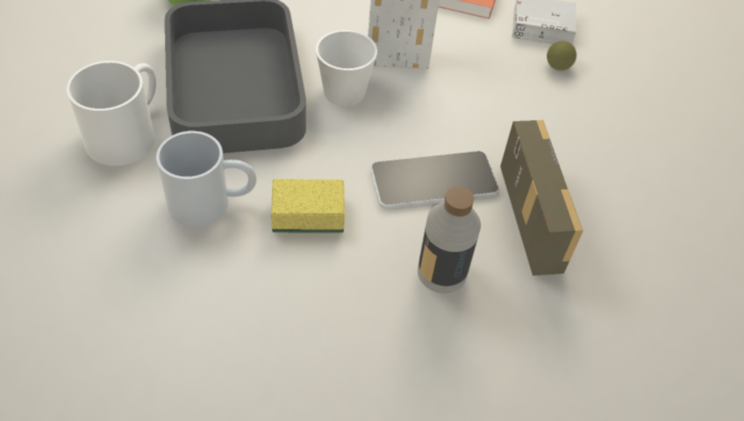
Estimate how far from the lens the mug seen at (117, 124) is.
roughly 932 mm
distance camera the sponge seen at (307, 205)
roughly 917 mm
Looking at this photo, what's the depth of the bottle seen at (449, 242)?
roughly 821 mm
